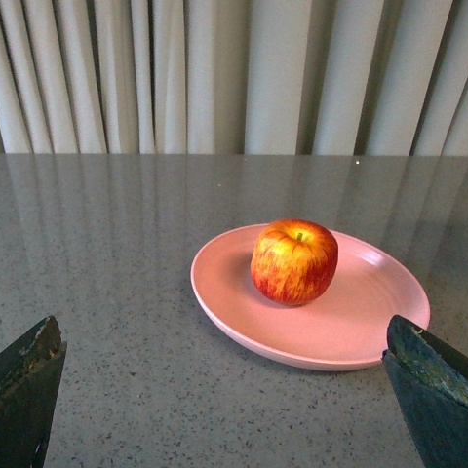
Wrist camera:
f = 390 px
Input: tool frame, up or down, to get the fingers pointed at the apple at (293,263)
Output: down
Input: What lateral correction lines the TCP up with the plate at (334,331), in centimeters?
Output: 11.4 cm right
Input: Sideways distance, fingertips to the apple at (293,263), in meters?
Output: 0.078 m right
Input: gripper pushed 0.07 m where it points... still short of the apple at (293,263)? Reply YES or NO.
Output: YES
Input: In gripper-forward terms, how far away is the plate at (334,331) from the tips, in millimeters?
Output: approx. 155 mm
